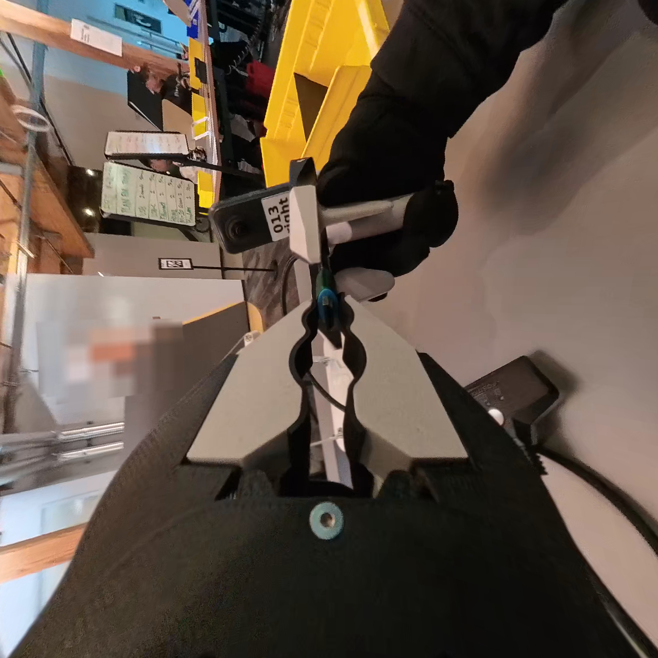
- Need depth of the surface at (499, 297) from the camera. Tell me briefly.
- 253 mm.
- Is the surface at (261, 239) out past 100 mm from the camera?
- Yes
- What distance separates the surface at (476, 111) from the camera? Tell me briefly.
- Somewhere near 262 mm.
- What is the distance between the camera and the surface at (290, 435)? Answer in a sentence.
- The surface at (290, 435) sits about 69 mm away.
